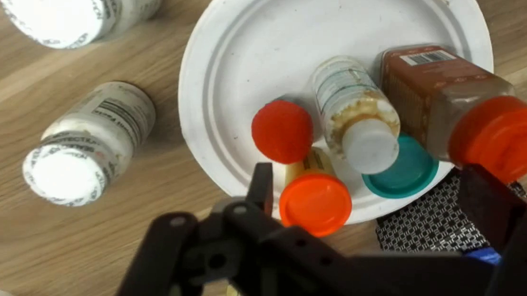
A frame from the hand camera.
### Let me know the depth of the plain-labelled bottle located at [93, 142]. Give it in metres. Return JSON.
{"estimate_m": 0.18}

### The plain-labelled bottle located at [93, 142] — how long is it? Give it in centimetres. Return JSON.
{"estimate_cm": 9}

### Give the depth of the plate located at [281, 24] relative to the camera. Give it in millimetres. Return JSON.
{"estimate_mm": 230}

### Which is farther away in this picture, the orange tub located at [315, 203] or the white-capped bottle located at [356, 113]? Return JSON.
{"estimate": "orange tub"}

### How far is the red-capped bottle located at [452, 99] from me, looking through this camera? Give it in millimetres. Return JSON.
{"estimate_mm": 166}

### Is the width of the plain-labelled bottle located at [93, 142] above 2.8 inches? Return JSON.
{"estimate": false}

